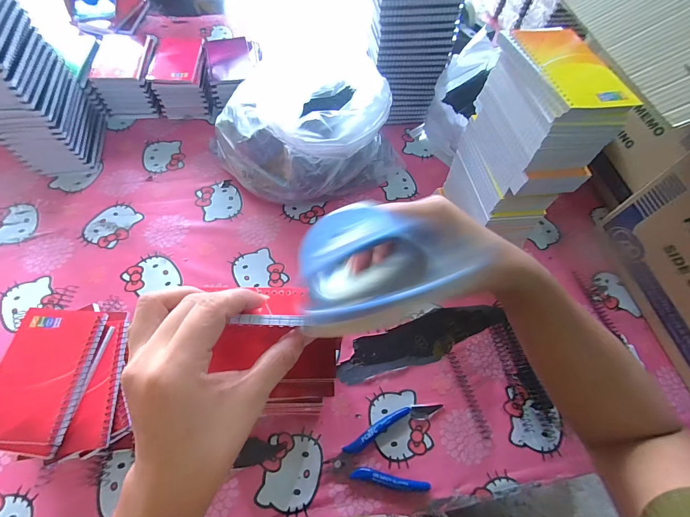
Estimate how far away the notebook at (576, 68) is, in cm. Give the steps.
Opposite edges: (510, 32), (641, 104)
True size ~ 15.1 cm
Size in the image = sqrt((641 - 510)**2 + (104 - 32)**2) = 149 px
Focal length ~ 330 px
Distance = focal length * true size / size in the image = 330 * 15.1 / 149 = 33.4 cm
